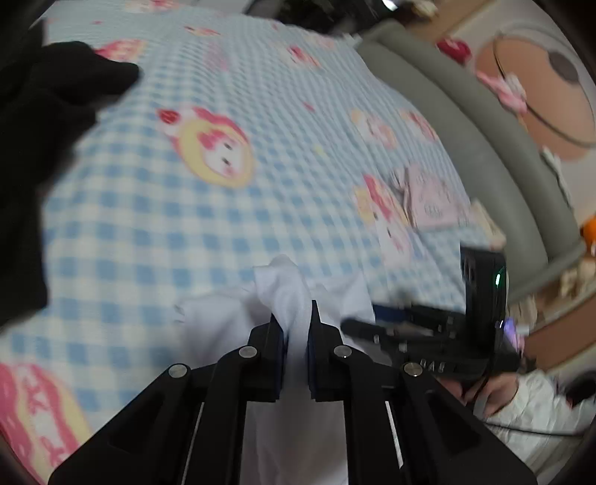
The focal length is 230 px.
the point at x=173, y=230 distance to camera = 6 inches
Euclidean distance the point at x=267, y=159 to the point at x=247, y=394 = 10 inches
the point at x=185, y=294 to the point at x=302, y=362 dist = 4 inches
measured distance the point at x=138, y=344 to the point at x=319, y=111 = 21 inches
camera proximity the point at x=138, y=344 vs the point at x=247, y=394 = the point at x=247, y=394
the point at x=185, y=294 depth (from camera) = 6 inches
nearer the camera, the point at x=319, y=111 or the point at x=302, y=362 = the point at x=302, y=362
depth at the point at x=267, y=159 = 11 inches
